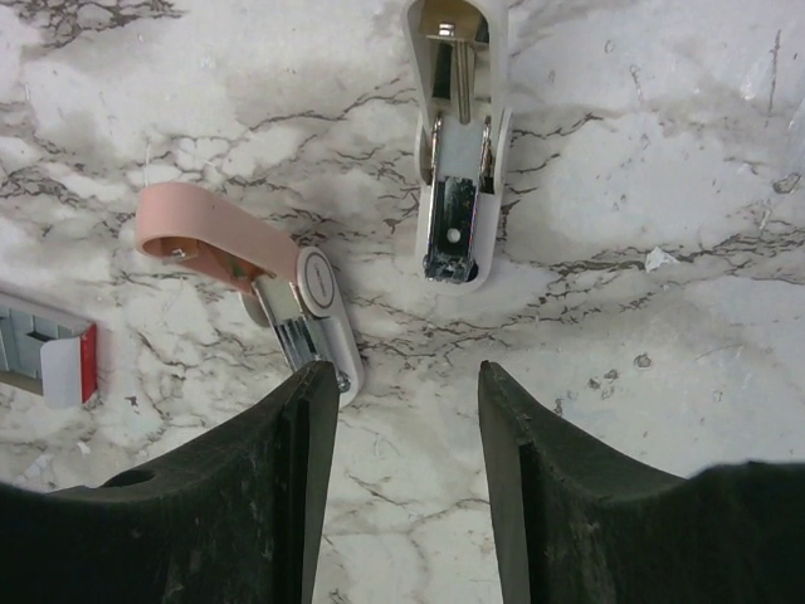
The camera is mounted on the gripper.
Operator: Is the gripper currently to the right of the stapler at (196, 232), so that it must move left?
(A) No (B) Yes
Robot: (B) Yes
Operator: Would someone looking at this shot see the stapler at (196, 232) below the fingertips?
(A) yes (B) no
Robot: (B) no
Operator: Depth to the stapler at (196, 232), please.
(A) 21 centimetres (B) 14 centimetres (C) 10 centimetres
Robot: (B) 14 centimetres
